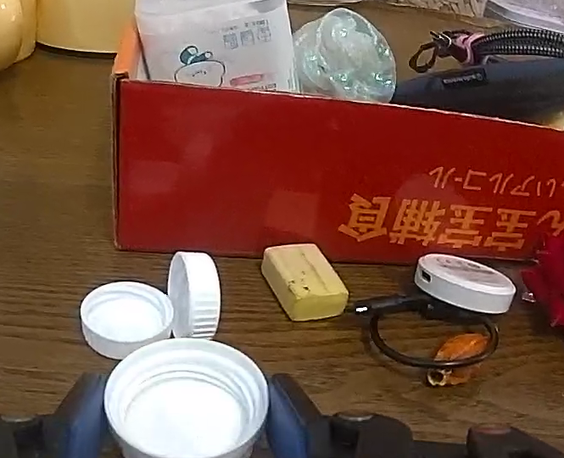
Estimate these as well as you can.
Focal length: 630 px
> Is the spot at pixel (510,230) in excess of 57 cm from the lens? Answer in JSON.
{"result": false}
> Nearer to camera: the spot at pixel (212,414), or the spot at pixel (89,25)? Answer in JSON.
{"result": "spot at pixel (212,414)"}
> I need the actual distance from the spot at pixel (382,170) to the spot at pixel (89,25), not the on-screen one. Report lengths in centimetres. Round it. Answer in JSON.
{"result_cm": 30}
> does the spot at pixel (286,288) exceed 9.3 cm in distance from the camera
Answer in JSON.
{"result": true}
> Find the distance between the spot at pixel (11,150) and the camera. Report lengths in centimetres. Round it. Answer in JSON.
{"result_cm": 31}
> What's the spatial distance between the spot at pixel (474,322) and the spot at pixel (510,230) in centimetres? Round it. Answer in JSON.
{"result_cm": 5}
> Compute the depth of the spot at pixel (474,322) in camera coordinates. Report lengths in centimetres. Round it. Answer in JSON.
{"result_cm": 23}
